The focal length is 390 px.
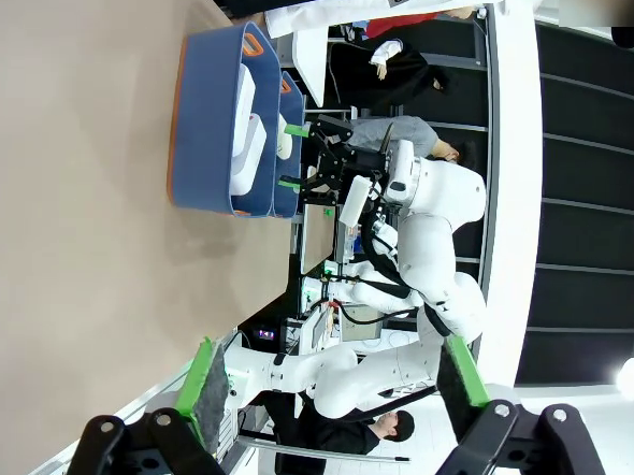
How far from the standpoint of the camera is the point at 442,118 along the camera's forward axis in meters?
4.375

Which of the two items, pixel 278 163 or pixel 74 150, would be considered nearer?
pixel 74 150

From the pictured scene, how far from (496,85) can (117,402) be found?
16.005ft

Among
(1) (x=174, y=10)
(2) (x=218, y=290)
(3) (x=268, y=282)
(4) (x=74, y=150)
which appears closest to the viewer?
(4) (x=74, y=150)

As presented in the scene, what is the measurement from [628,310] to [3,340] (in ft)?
17.439

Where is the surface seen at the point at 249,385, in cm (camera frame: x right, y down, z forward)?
(-18.4, 39.9, 98.9)

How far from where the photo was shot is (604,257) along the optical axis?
3.712 m

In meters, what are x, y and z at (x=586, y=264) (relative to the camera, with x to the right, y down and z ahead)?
(3.142, 0.285, 3.772)

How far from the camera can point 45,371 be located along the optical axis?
0.920 feet

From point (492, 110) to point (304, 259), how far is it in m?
3.438

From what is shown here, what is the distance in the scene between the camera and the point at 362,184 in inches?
19.61

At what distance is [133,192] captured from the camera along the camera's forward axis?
42.6 centimetres

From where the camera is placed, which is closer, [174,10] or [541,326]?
[174,10]

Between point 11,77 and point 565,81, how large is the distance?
17.257 feet

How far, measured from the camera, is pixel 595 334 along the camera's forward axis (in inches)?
145.49

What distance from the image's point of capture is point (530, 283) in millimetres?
3939

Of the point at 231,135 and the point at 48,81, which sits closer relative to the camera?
the point at 48,81

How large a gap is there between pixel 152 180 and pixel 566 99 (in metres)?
4.994

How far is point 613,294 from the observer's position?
3.660 meters

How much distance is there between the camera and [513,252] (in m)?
4.008

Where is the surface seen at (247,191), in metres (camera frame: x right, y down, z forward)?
(-0.119, -0.079, 0.657)

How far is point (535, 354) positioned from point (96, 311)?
465.9 centimetres

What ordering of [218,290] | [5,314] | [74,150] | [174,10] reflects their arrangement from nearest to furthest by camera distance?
[5,314], [74,150], [174,10], [218,290]
